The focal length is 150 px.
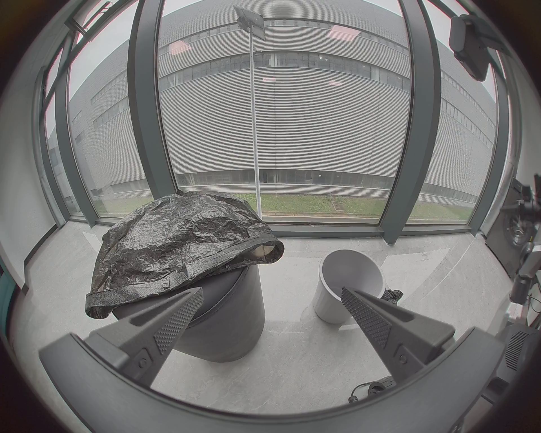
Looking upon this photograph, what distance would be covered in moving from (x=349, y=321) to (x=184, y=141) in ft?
3.758

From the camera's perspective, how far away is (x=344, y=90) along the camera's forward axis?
1.707 feet

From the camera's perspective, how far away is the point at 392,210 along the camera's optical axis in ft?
2.353

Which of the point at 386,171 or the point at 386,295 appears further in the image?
the point at 386,171

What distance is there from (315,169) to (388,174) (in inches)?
18.84

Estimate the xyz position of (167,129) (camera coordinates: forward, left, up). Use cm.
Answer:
(60.3, 55.4, 47.0)

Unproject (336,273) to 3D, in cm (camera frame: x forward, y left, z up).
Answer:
(52.4, -25.9, -22.0)

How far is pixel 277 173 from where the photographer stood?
29.98 inches

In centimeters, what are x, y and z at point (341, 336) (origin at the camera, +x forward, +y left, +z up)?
(42.1, -26.8, -45.0)

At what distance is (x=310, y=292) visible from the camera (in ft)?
1.933

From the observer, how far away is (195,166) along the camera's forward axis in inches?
28.84

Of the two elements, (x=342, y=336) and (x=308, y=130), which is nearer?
(x=342, y=336)

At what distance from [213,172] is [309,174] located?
0.526 metres

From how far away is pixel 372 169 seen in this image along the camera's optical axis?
2.355 feet

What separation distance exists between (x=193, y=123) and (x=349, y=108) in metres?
0.789

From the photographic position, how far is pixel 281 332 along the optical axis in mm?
458

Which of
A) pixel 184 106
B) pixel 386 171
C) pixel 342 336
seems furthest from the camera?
pixel 386 171

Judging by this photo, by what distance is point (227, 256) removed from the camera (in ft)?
0.618

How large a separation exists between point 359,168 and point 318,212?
0.357 metres

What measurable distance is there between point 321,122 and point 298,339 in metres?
0.936

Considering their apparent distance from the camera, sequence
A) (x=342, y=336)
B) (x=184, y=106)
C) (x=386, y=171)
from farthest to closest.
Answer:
(x=386, y=171) → (x=184, y=106) → (x=342, y=336)

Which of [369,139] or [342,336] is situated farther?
[369,139]

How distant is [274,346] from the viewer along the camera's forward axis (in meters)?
0.414
